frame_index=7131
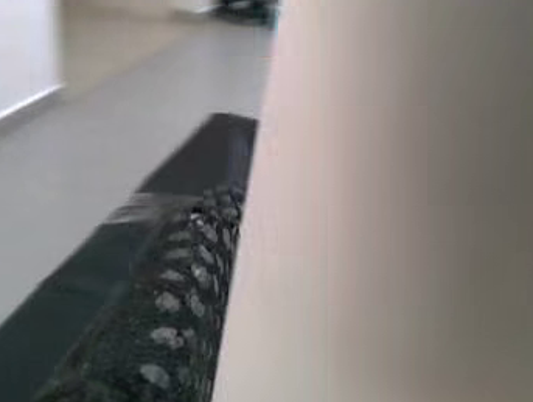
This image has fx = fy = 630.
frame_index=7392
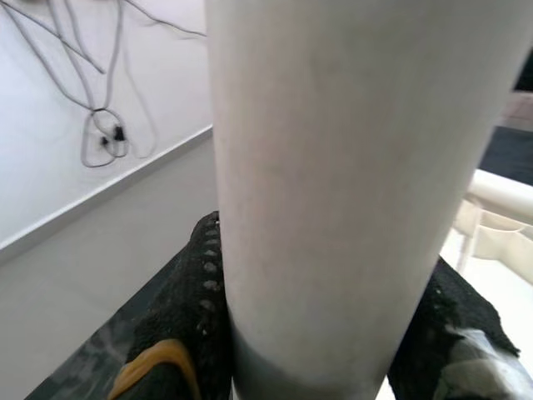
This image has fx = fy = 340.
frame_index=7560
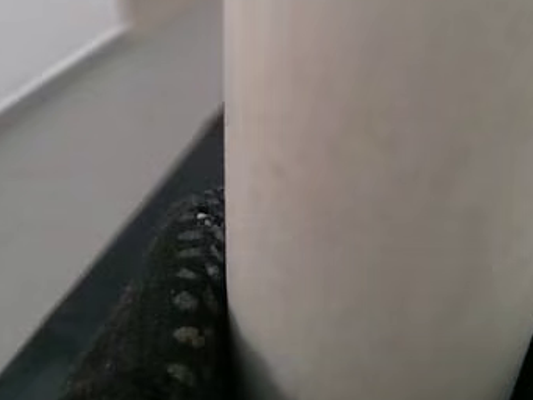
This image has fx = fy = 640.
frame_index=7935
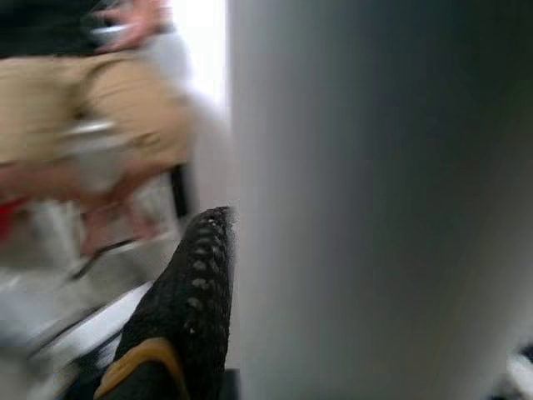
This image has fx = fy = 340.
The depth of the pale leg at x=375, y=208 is 0.053 meters.
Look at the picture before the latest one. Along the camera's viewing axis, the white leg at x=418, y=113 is 0.049 meters out.
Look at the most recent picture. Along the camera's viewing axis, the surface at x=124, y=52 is 0.860 meters out.
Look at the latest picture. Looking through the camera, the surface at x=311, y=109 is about 0.051 meters away.
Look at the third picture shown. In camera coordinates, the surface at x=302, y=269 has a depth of 0.056 meters.
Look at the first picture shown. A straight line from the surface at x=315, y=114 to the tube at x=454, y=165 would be 0.012 meters long.
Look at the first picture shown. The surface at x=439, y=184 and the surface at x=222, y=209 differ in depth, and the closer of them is the surface at x=439, y=184.
